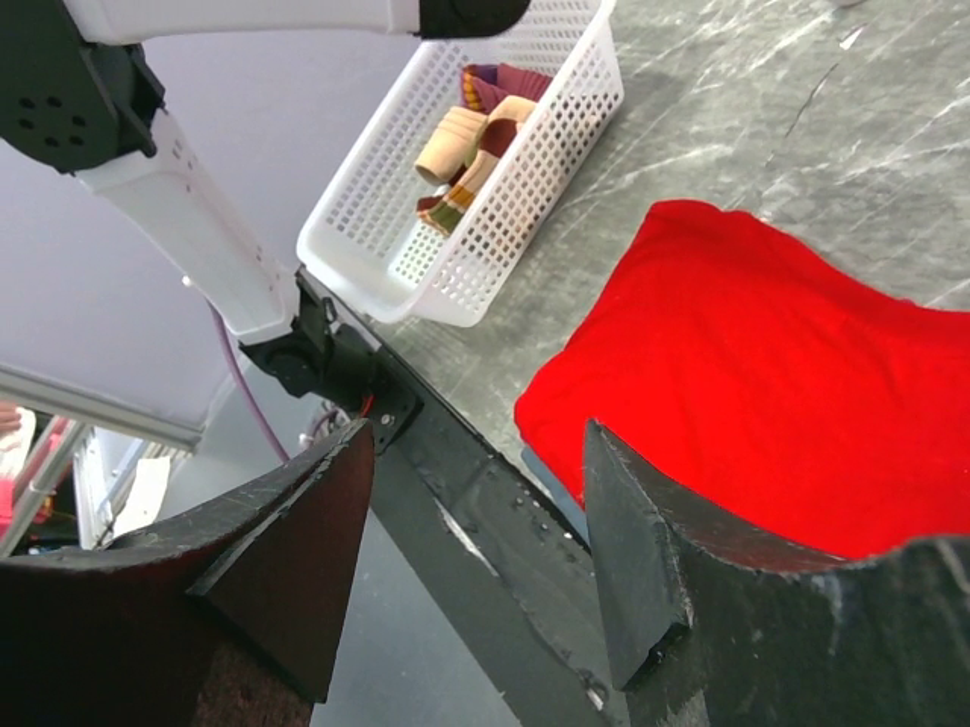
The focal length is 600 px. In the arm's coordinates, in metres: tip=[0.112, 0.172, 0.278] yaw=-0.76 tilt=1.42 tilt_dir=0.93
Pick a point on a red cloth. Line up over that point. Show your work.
Red cloth: pixel (758, 380)
Where the gripper would land: (790, 572)
Error right in the image ≈ 0.015 m (measured parallel to the ground, though from here the point appears left of the landing spot)
Error up in the image ≈ 0.101 m
Image right, in the arm's axes = (cos(yaw), sin(yaw)) = (cos(-0.76), sin(-0.76)) = (0.725, -0.689)
Image up, in the arm's axes = (-sin(yaw), cos(yaw)) = (0.689, 0.725)
Move = error right * image right + error up * image up = 0.015 * (0.725, -0.689) + 0.101 * (0.689, 0.725) = (0.080, 0.063) m
Target = tip + move = (0.112, 0.172) + (0.080, 0.063) = (0.192, 0.235) m
Distance to move = sqrt(0.080^2 + 0.063^2) = 0.102 m
Lined up before the move (within 0.02 m)? 0.102 >= 0.02, so no
